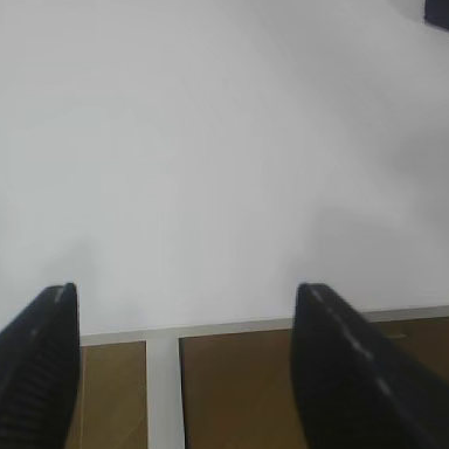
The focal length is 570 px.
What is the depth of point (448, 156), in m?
0.38
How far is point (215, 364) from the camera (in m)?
1.09
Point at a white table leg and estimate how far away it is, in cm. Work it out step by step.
Location: (165, 409)
Edges: (147, 406), (182, 404)
Apparent size = √((182 − 147)² + (406 − 404)²) = 35 px
Actual size ≈ 5.9 cm
Distance from the camera = focal length × actual size ÷ apparent size = 570 × 5.9 ÷ 35 = 96.1 cm
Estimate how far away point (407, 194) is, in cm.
36.6
